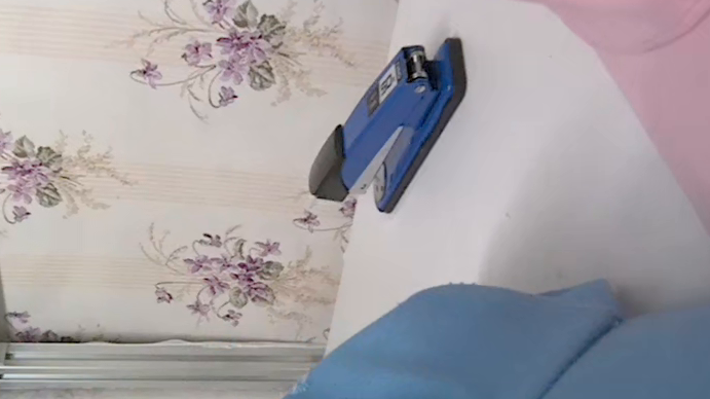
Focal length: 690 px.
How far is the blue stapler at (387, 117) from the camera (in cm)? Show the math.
Physical span: about 5.2 cm
Edges: (361, 101), (431, 145)
Apparent span = sqrt((431 - 361)^2 + (145 - 101)^2) = 83 px
Depth = focal length * physical span / apparent span = 690 * 5.2 / 83 = 43.2 cm
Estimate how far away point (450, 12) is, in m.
0.413
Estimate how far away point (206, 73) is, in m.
0.576
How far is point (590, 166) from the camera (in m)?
0.267
